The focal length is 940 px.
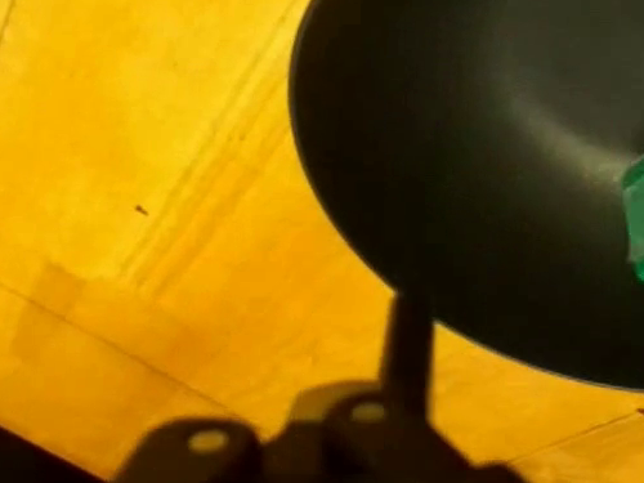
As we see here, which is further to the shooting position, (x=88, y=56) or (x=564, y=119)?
(x=88, y=56)

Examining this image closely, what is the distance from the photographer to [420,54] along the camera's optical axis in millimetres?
290

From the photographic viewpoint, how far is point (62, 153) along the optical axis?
460mm

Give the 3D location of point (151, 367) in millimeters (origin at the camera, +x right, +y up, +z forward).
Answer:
(-103, -78, 601)

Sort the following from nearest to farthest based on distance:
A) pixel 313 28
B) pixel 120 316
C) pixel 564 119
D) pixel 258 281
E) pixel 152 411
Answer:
1. pixel 313 28
2. pixel 564 119
3. pixel 258 281
4. pixel 120 316
5. pixel 152 411

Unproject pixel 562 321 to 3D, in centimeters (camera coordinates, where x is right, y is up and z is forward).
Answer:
(8.6, -2.9, 33.0)

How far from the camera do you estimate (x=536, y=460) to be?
0.521m

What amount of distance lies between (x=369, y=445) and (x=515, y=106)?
0.725 ft

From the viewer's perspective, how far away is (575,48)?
29.3 centimetres

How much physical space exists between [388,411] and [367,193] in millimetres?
185

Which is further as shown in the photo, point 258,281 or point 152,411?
point 152,411

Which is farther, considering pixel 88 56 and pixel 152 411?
pixel 152 411

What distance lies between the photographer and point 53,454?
80.2cm

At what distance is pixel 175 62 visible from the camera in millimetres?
385

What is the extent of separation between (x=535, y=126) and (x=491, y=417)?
233 millimetres

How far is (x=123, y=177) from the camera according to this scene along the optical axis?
1.496 ft

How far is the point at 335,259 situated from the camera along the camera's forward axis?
44.3cm

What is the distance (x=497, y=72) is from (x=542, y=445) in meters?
0.270

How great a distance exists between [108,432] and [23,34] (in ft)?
1.220

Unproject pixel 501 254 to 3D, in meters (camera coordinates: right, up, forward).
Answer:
(0.064, -0.004, 0.330)

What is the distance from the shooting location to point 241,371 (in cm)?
56.0

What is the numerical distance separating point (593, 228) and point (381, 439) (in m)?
0.237

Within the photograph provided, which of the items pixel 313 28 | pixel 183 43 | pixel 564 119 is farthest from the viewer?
pixel 183 43
